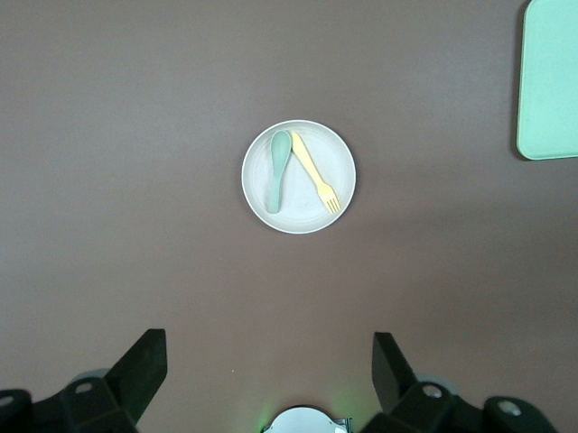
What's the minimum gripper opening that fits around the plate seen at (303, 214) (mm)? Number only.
202
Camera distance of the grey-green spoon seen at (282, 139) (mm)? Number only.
607
